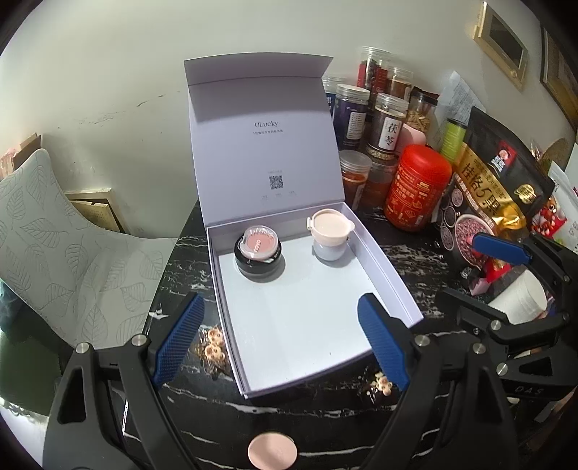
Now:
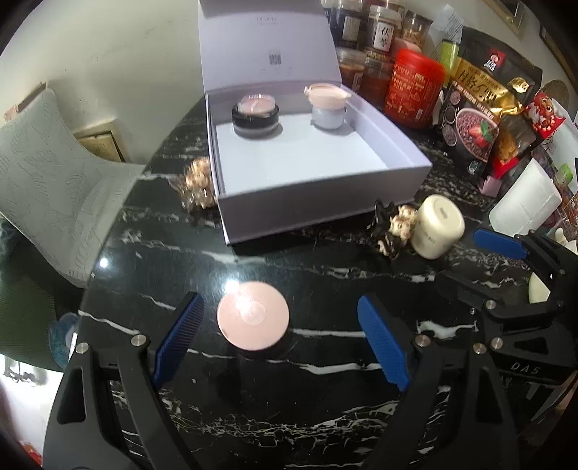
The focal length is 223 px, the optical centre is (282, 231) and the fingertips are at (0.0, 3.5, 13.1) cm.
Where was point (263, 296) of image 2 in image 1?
[278, 444]
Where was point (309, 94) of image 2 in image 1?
[312, 230]
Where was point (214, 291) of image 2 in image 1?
[238, 436]
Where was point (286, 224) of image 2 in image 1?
[292, 379]
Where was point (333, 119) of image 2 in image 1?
[335, 253]
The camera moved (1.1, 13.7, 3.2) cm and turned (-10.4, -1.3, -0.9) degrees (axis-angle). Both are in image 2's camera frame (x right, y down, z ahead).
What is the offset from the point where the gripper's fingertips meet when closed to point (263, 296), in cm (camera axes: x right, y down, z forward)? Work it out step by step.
In image 1: (278, 444)
Lens distortion: too large to triangulate
Depth ≈ 15.0 cm
Right of the camera = (x - centre x) * depth / focal length = (263 - 282) * 15.0 / 223 = -1.3 cm
Down from the camera = (y - centre y) * depth / focal length = (296 - 231) * 15.0 / 223 = 4.4 cm
From the fingertips = (right, down, depth) - fingertips = (-1.3, 4.4, 15.0) - (0.0, 3.5, 13.1) = (-1.3, 0.9, 1.9) cm
If I closed now, would that point be between the fingertips? no
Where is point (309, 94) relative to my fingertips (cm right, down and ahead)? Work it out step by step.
In image 1: (312, 230)
Lens distortion: too large to triangulate
Depth ≈ 26.8 cm
Right of the camera ≈ 3.8 cm
Down from the camera ≈ -19.3 cm
From the fingertips = (right, down, depth) - fingertips = (3.8, -19.3, 26.8) - (0.0, 3.5, 13.1) = (3.8, -22.8, 13.7) cm
If I closed now, would that point be between the fingertips? no
